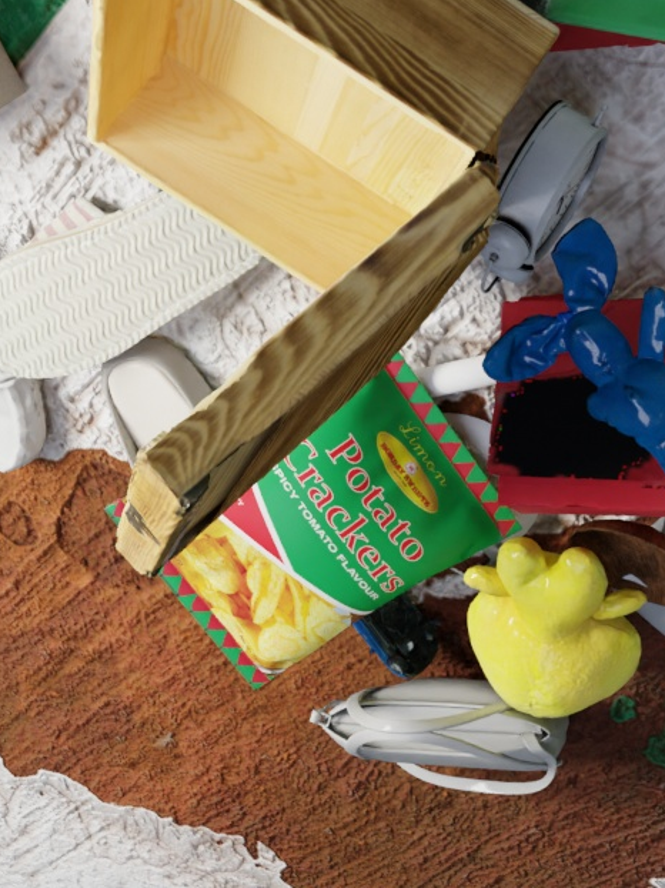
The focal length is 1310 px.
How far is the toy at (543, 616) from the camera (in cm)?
96.8
